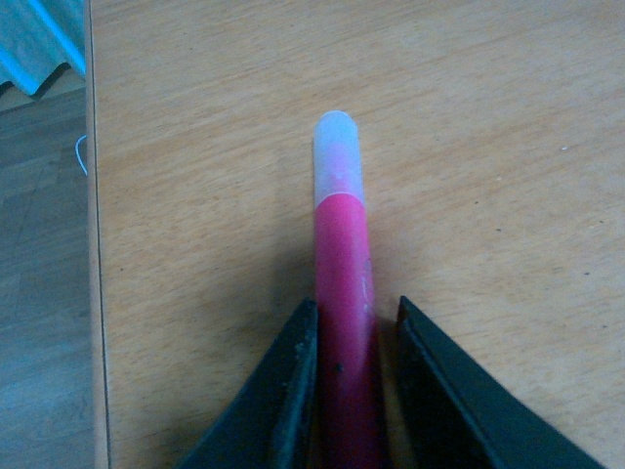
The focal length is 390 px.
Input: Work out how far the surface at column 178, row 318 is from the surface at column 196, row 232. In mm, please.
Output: 28
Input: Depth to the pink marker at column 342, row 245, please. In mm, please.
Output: 96
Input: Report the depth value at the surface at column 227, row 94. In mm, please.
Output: 157
